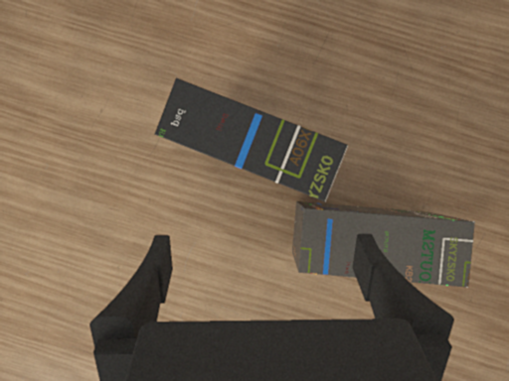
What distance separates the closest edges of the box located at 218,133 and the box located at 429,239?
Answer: 10 mm
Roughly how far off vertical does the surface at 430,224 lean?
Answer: 89 degrees
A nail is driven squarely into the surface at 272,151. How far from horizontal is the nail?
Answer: 90 degrees
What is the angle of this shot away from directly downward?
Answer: 3 degrees
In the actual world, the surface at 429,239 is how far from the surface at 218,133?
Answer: 216 mm
